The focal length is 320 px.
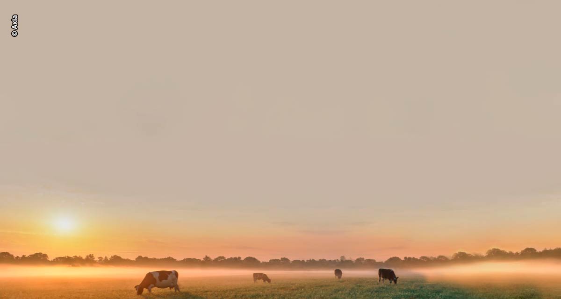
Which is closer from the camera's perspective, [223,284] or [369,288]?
[369,288]

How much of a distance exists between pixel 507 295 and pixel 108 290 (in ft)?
147

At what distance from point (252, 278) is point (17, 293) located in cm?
5018

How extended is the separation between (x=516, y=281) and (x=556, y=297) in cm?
3052

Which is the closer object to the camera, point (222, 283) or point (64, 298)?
point (64, 298)

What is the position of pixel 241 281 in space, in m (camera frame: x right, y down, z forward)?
(-7.78, 26.53, 65.12)

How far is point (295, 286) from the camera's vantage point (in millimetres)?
43531

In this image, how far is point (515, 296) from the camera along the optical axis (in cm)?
3297

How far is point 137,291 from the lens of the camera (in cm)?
3497

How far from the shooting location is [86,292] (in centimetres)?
3725

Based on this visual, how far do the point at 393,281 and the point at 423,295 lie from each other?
1772 centimetres

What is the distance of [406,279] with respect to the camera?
204ft

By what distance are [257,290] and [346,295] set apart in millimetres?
11293

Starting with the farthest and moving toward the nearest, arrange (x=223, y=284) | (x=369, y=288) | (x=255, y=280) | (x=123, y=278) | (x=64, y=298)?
(x=123, y=278)
(x=255, y=280)
(x=223, y=284)
(x=369, y=288)
(x=64, y=298)

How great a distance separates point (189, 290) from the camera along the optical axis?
38188mm

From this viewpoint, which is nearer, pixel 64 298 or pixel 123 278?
pixel 64 298

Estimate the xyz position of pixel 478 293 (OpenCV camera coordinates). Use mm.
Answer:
(22699, 16482, 37031)

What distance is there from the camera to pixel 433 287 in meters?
43.5

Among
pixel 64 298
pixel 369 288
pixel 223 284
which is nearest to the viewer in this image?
pixel 64 298

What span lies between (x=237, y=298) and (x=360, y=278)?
45998 millimetres

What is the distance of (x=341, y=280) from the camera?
192 ft

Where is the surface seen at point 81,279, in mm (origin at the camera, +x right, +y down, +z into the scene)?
(-40087, 26176, 64938)

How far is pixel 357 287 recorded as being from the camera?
4178 cm
